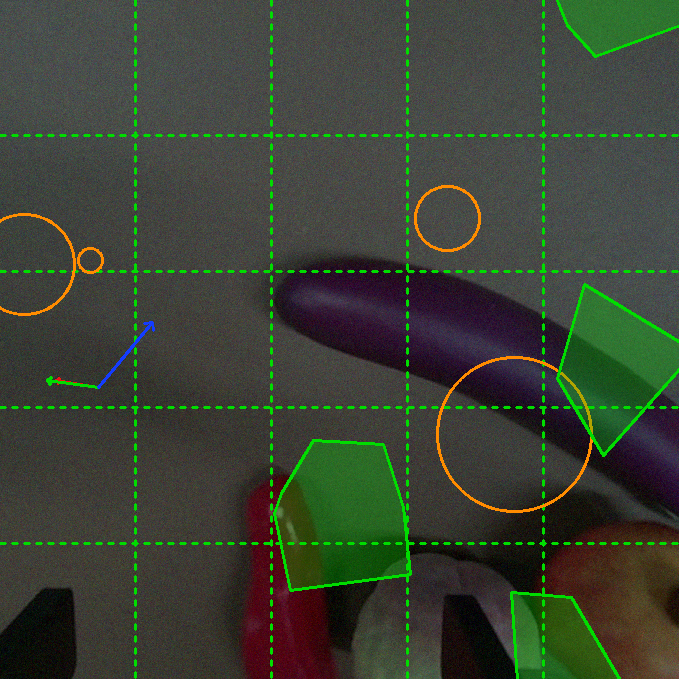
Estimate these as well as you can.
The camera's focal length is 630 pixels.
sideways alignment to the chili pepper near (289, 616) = right by 0.6 centimeters
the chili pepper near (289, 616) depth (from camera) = 25.9 centimeters
